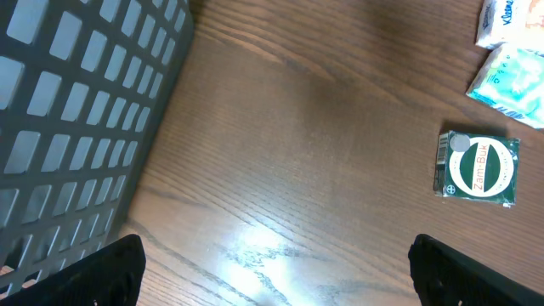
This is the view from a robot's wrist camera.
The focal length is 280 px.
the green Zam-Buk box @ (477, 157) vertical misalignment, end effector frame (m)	down 0.044
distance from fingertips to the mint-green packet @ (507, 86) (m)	0.284
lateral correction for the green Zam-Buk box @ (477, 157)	right
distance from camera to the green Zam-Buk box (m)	0.256
